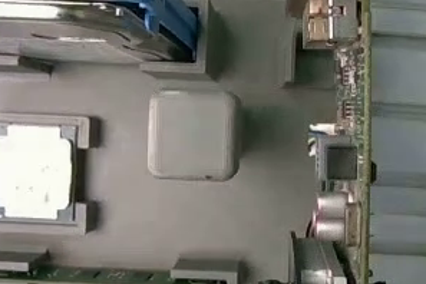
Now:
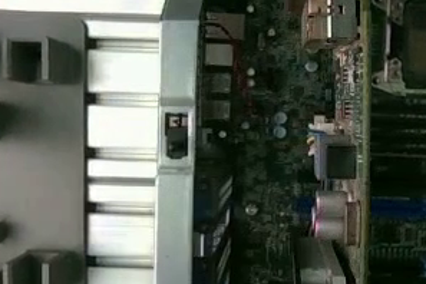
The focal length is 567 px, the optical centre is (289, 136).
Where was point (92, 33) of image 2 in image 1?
hidden
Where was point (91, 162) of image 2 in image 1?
hidden
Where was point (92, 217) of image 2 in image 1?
hidden
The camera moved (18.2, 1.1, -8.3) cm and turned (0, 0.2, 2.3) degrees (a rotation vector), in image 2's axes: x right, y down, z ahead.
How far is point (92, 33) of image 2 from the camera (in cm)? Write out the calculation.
Same point in image 1: hidden, so can't triangulate
Depth by eye ≈ 40.9 cm
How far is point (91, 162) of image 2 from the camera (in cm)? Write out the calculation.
Same point in image 1: hidden, so can't triangulate
Depth by eye ≈ 41.3 cm
